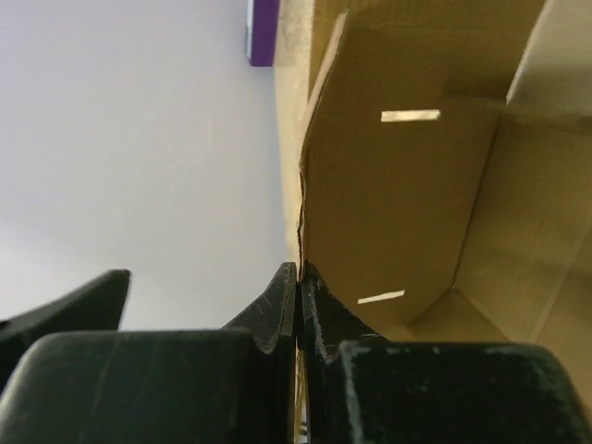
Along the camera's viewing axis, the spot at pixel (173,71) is 23.7 inches out.
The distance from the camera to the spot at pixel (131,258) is 24.6 inches.
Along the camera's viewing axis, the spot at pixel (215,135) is 25.0 inches out.
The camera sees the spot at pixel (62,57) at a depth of 21.9 inches.
